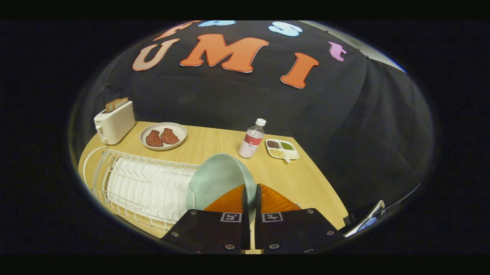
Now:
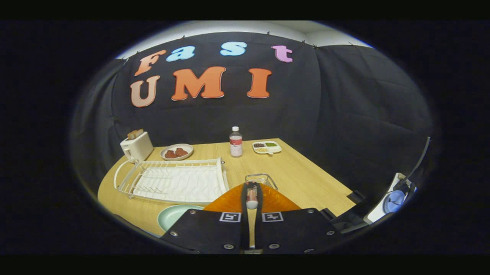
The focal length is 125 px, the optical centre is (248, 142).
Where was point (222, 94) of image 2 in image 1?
[249, 70]
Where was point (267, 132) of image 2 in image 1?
[284, 129]
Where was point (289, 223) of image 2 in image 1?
on the gripper
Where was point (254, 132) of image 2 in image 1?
[270, 125]
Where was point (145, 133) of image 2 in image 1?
[129, 104]
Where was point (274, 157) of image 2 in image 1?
[289, 166]
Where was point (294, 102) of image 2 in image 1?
[326, 105]
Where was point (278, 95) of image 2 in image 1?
[313, 90]
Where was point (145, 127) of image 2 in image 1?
[133, 94]
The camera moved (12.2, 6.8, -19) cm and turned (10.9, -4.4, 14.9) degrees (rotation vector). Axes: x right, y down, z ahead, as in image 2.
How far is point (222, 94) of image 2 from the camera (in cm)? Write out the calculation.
In image 1: (249, 70)
Lens distortion: too large to triangulate
Estimated depth ~ 72.9 cm
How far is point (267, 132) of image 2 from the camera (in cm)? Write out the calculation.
In image 1: (284, 129)
Lens distortion: small
Without the rotation = (284, 129) rotated by (-10.9, 4.4, -14.9) degrees = (293, 142)
Disparity in x = 293 - 267 = 26 px
Pixels from centre = 293 - 248 = 45 px
Depth = (focal length * move right - pixels from centre * move ahead) / disparity = (125 * 12.2 - 45 * (-19)) / 26 = (1525 - (-855)) / 26 = 2380 / 26 = 91.5 cm
